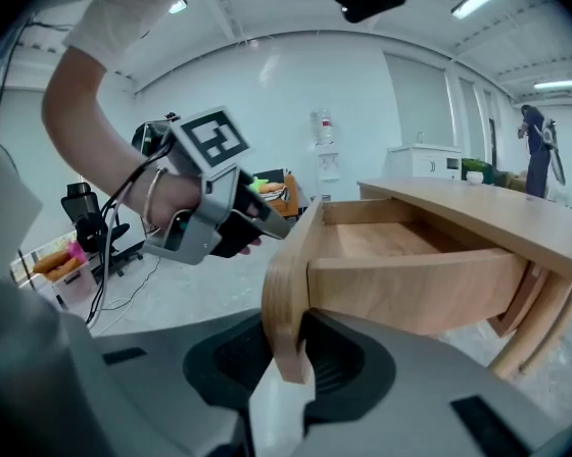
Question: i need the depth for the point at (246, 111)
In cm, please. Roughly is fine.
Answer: Approximately 175 centimeters.

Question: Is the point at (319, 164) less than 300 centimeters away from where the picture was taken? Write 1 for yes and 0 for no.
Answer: 1

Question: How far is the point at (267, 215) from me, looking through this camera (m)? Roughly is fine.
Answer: Approximately 0.19 meters.

